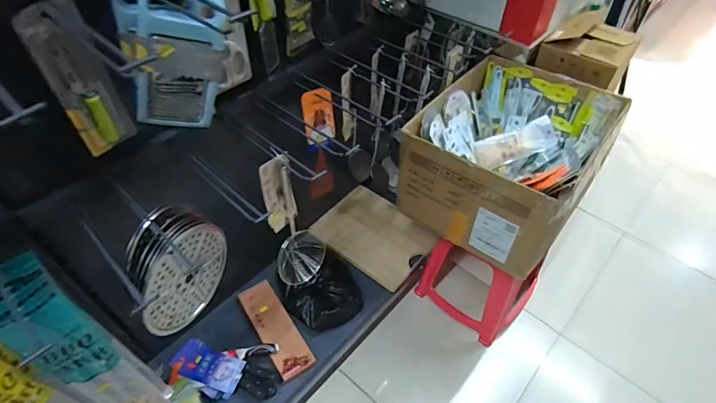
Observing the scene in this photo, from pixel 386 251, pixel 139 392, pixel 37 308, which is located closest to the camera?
pixel 37 308

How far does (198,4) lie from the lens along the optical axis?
66.1cm

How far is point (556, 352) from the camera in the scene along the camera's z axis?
141.7 cm

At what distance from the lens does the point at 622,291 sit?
1.561 meters

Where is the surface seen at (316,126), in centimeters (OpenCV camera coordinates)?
(-10.8, -19.4, 110.1)

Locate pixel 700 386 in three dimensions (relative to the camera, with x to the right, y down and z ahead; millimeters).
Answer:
(1161, 627, 1435)

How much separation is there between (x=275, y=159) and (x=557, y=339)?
116.8 centimetres

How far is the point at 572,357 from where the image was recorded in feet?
4.619

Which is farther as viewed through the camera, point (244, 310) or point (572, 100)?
point (244, 310)

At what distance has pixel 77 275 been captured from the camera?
1.006 metres

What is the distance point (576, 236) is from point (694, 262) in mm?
497

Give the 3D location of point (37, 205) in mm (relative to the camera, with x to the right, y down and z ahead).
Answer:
(-611, 8, 809)

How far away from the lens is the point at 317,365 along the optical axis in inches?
48.72

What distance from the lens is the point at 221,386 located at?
118.4 cm

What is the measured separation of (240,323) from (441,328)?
0.672m

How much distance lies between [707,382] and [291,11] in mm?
1751

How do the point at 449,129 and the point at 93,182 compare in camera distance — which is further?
the point at 449,129

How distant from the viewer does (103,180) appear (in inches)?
34.73

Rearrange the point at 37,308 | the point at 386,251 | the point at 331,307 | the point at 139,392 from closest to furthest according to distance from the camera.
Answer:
the point at 37,308
the point at 139,392
the point at 331,307
the point at 386,251

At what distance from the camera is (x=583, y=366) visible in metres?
1.383

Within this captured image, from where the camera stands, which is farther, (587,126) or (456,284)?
(456,284)

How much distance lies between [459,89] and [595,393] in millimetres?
1026
